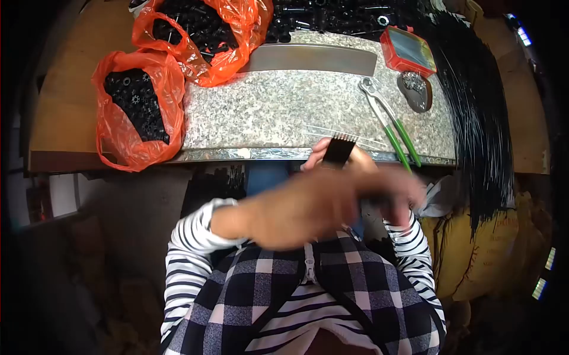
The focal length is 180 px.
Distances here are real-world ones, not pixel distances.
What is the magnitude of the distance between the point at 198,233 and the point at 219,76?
0.862 ft

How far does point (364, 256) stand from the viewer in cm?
20.9

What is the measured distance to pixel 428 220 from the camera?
87.7 cm

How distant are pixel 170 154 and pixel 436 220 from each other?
1.334 metres

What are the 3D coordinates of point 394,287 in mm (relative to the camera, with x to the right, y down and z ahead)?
(134, 136, 167)

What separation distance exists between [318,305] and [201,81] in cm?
39.5

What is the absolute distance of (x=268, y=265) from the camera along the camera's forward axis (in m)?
0.202

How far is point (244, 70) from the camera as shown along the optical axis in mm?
289

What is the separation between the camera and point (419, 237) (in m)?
0.269

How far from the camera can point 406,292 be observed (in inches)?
5.98

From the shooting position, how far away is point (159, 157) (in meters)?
0.268

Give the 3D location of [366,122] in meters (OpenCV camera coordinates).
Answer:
(0.146, -0.104, 0.299)

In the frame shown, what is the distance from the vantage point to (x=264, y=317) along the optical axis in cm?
14.3

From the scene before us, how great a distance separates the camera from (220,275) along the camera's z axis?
0.209 m

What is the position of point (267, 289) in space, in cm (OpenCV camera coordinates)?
(-2.1, 12.1, 17.3)
